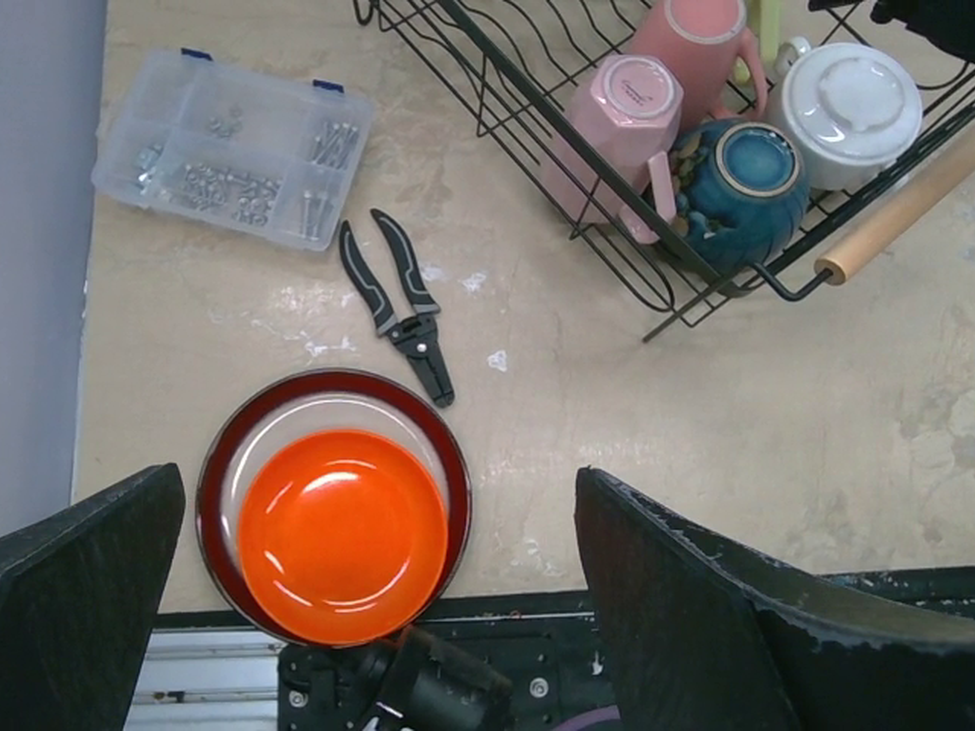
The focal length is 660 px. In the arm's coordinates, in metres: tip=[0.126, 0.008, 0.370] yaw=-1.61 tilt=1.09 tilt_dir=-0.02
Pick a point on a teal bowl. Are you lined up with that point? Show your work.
Teal bowl: at (739, 174)
Spot straight below the gripper: (409, 518)
Error right in the image ≈ 0.236 m
Error up in the image ≈ 0.238 m
Image right, in the arm's axes = (cos(yaw), sin(yaw)) = (cos(-1.61), sin(-1.61)) = (-0.039, -0.999)
Image up, in the arm's axes = (-sin(yaw), cos(yaw)) = (0.999, -0.039)
Move = error right × image right + error up × image up = 0.236 × (-0.039, -0.999) + 0.238 × (0.999, -0.039) = (0.229, -0.245) m
New position = tip + move = (0.126, 0.008) + (0.229, -0.245) = (0.355, -0.237) m
Length of the move = √(0.229² + (-0.245)²) = 0.335 m
Lined up (within 0.02 m)? 0.335 ≥ 0.02, so no
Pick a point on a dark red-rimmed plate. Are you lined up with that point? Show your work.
Dark red-rimmed plate: at (326, 392)
Spot straight below the gripper: (409, 518)
Error right in the image ≈ -0.065 m
Error up in the image ≈ 0.096 m
Image right, in the arm's axes = (cos(yaw), sin(yaw)) = (cos(-1.61), sin(-1.61)) = (-0.039, -0.999)
Image up, in the arm's axes = (-sin(yaw), cos(yaw)) = (0.999, -0.039)
Move = error right × image right + error up × image up = -0.065 × (-0.039, -0.999) + 0.096 × (0.999, -0.039) = (0.098, 0.061) m
New position = tip + move = (0.126, 0.008) + (0.098, 0.061) = (0.224, 0.069) m
Length of the move = √(0.098² + 0.061²) = 0.115 m
Lined up (within 0.02 m)? 0.115 ≥ 0.02, so no
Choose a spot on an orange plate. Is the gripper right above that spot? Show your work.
Orange plate: at (340, 533)
Spot straight below the gripper: (409, 518)
Error right in the image ≈ -0.051 m
Error up in the image ≈ -0.011 m
Image right, in the arm's axes = (cos(yaw), sin(yaw)) = (cos(-1.61), sin(-1.61)) = (-0.039, -0.999)
Image up, in the arm's axes = (-sin(yaw), cos(yaw)) = (0.999, -0.039)
Move = error right × image right + error up × image up = -0.051 × (-0.039, -0.999) + (-0.011) × (0.999, -0.039) = (-0.009, 0.051) m
New position = tip + move = (0.126, 0.008) + (-0.009, 0.051) = (0.117, 0.059) m
Length of the move = √((-0.009)² + 0.051²) = 0.052 m
Lined up (within 0.02 m)? 0.052 ≥ 0.02, so no
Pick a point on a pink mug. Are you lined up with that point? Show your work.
Pink mug: at (693, 34)
Spot straight below the gripper: (409, 518)
Error right in the image ≈ 0.198 m
Error up in the image ≈ 0.326 m
Image right, in the arm's axes = (cos(yaw), sin(yaw)) = (cos(-1.61), sin(-1.61)) = (-0.039, -0.999)
Image up, in the arm's axes = (-sin(yaw), cos(yaw)) = (0.999, -0.039)
Move = error right × image right + error up × image up = 0.198 × (-0.039, -0.999) + 0.326 × (0.999, -0.039) = (0.318, -0.211) m
New position = tip + move = (0.126, 0.008) + (0.318, -0.211) = (0.444, -0.203) m
Length of the move = √(0.318² + (-0.211)²) = 0.382 m
Lined up (within 0.02 m)? 0.382 ≥ 0.02, so no
